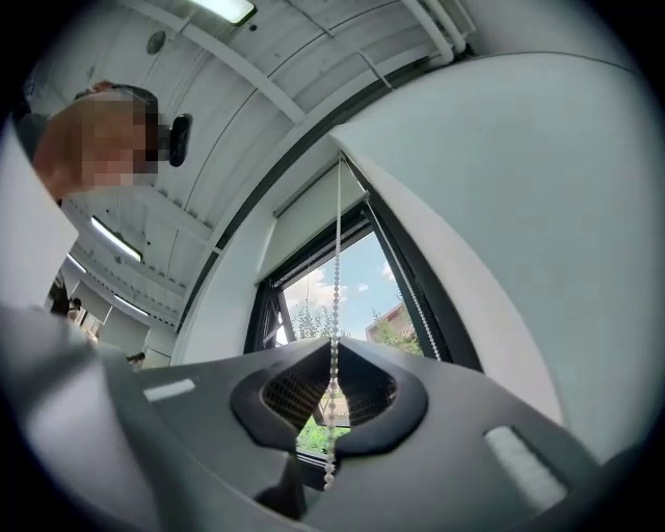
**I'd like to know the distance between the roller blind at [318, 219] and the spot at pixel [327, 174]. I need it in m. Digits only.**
0.515

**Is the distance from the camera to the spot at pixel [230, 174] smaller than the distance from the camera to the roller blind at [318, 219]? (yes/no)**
no

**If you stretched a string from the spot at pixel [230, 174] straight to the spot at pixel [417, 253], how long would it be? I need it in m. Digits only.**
1.661

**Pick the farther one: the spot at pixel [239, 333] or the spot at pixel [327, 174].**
spot at pixel [327, 174]

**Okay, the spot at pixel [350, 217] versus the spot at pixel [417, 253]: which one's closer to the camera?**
spot at pixel [417, 253]

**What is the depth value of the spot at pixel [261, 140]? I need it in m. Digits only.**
1.016

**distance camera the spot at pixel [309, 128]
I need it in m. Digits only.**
0.872

